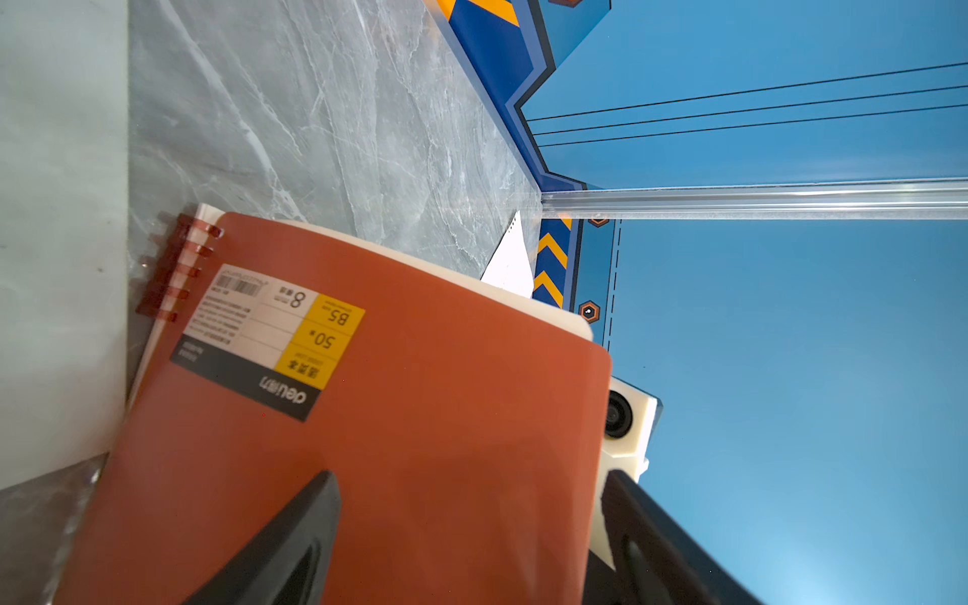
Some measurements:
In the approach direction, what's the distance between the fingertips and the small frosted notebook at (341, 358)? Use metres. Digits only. 0.034
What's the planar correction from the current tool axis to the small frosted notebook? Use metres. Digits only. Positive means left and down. [+0.046, -0.018]
